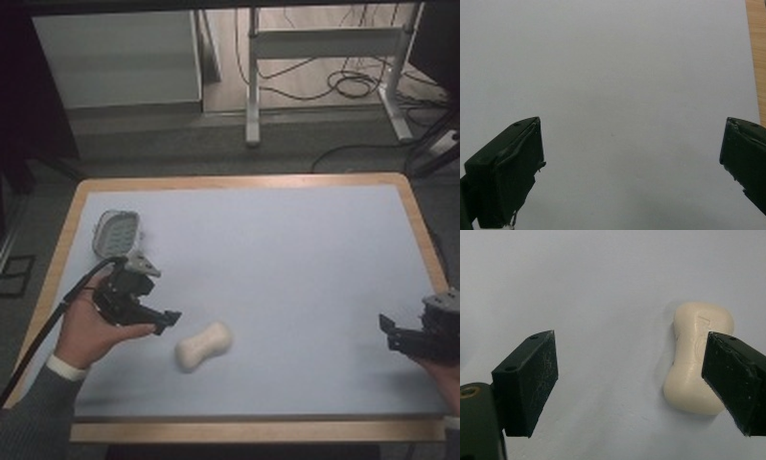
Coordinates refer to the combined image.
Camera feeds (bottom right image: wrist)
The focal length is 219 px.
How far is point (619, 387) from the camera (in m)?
0.191
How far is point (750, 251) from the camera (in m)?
0.229
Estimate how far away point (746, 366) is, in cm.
7.8
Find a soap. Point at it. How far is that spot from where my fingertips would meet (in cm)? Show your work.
Where the fingertips would meet: at (626, 341), depth ≈ 10.8 cm
Soap: at (697, 362), depth ≈ 16.7 cm
Ahead = object depth - fingertip depth = 16.7 - 10.8 = 5.9 cm
Right of the fingertips ≈ 5.7 cm
Down from the fingertips ≈ 1.3 cm
Straight-line distance = √(ahead² + right² + down²) = √(5.9² + 5.7² + 1.3²) = 8.3 cm
